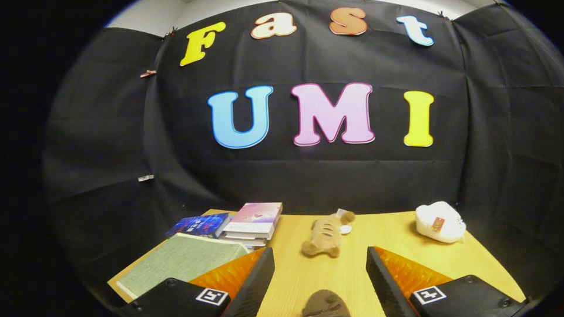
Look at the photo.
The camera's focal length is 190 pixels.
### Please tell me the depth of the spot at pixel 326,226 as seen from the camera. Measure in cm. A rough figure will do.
~54cm

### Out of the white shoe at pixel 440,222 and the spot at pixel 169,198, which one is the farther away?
the spot at pixel 169,198

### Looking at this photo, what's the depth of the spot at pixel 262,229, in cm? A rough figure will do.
~52cm

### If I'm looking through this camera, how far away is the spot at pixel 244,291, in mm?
~76mm

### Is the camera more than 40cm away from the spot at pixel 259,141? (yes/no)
yes

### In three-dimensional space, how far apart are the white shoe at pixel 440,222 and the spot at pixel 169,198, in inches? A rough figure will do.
~52in

